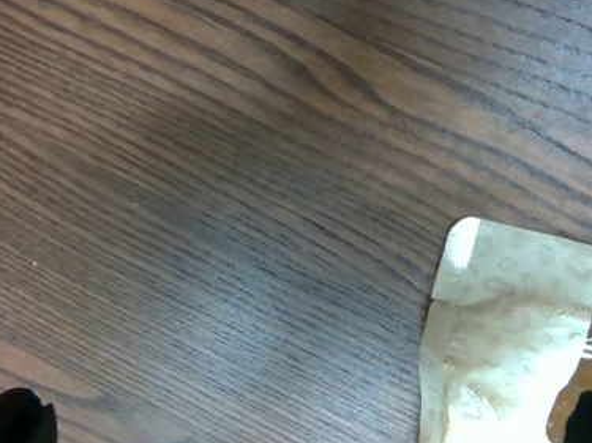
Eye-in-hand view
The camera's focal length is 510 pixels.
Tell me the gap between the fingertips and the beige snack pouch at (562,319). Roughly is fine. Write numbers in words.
four inches
